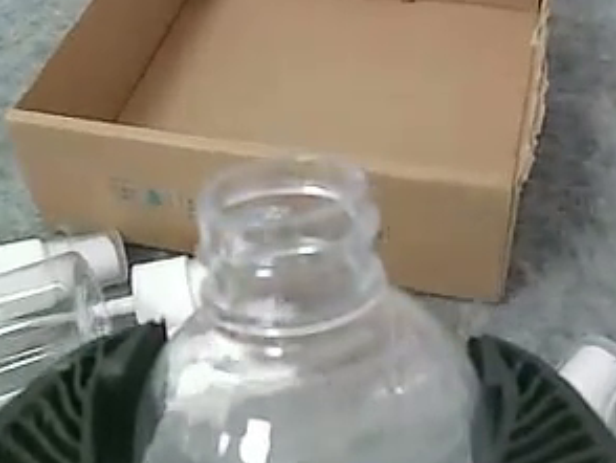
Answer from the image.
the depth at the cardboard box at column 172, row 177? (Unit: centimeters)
Around 28.0 cm.
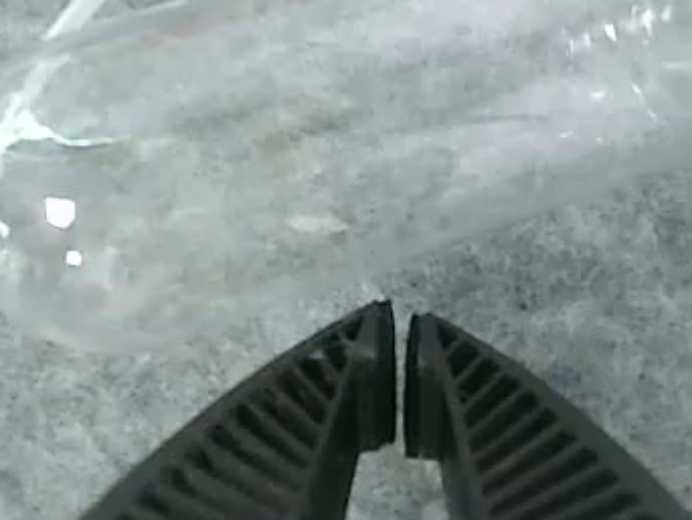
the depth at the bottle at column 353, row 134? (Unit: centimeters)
Around 13.5 cm.
